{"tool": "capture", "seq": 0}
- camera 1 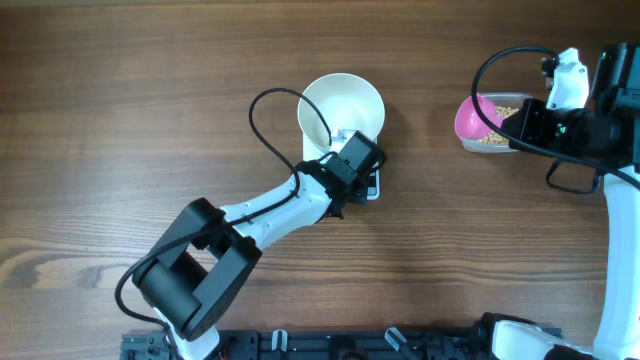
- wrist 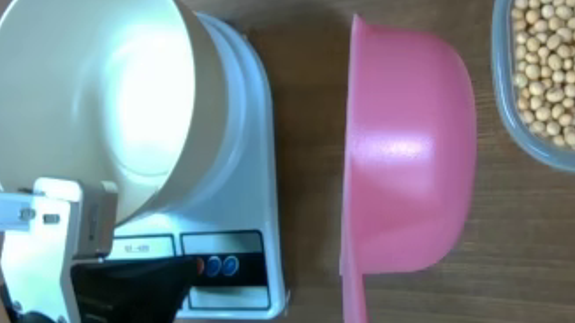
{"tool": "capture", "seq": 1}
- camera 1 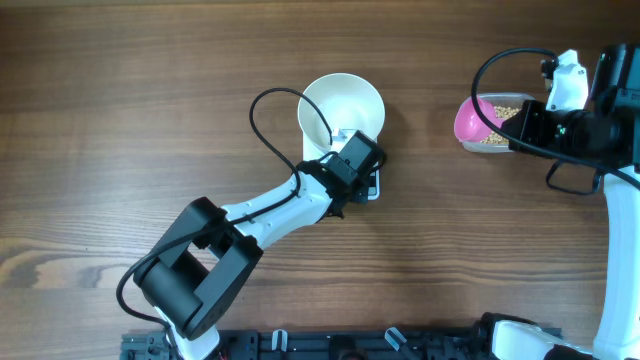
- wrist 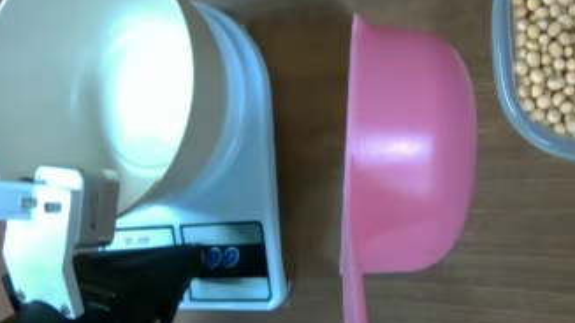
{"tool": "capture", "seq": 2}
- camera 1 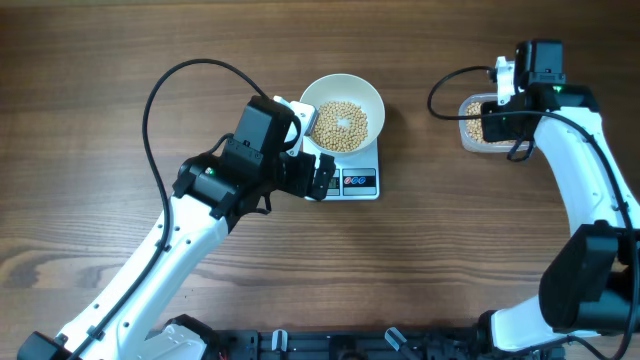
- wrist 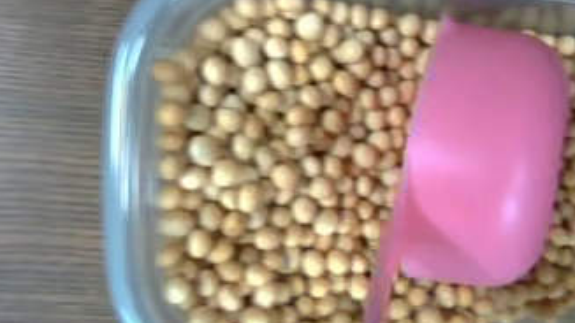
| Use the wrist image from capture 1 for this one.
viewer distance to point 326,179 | 38.8 centimetres |
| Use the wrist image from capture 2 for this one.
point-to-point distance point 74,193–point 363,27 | 11.6 centimetres |
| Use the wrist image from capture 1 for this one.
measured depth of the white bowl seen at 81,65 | 42.7 centimetres |
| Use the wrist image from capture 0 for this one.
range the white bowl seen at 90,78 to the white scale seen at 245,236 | 16.1 centimetres |
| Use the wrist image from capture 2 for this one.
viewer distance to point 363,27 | 15.4 centimetres |
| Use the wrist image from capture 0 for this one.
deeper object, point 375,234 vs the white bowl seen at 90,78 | the white bowl seen at 90,78 |
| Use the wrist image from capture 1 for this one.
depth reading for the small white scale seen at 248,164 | 39.1 centimetres |
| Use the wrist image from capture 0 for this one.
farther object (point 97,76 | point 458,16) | point 97,76 |
